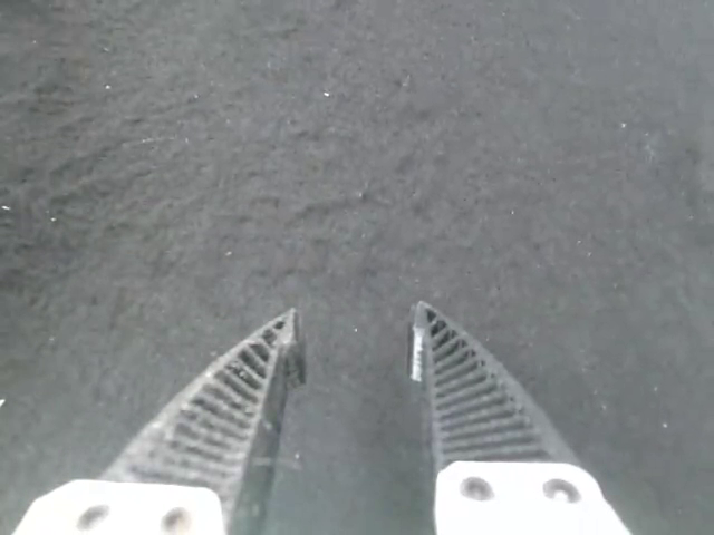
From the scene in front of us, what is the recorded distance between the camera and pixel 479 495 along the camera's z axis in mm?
78

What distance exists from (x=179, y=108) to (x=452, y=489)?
0.168 metres

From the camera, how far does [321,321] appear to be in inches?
6.68

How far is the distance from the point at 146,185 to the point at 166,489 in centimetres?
12.8

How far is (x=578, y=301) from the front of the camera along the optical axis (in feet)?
0.601

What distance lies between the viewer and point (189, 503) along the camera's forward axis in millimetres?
74

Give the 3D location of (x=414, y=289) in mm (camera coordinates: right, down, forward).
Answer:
(22, 10, 178)

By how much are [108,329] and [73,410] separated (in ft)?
0.084

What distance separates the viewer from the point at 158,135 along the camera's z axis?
187mm

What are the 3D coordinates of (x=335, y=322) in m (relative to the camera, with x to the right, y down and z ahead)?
(-0.005, 0.021, 0.170)

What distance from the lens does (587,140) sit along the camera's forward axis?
8.25 inches

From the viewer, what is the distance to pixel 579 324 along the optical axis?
0.180m

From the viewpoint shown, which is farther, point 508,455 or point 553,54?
point 553,54

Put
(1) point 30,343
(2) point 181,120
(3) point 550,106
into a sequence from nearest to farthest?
(1) point 30,343
(2) point 181,120
(3) point 550,106

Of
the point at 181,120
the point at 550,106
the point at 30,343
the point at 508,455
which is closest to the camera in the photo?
the point at 508,455

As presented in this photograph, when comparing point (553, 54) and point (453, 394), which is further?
point (553, 54)

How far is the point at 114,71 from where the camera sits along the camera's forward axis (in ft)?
0.639

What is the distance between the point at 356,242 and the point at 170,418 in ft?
0.334

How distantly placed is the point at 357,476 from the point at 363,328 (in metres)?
0.046

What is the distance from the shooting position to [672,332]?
7.22 inches

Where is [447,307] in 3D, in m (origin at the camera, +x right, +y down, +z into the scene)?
(0.034, 0.017, 0.177)

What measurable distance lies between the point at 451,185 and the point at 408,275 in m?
0.042

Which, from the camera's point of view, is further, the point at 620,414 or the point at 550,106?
the point at 550,106
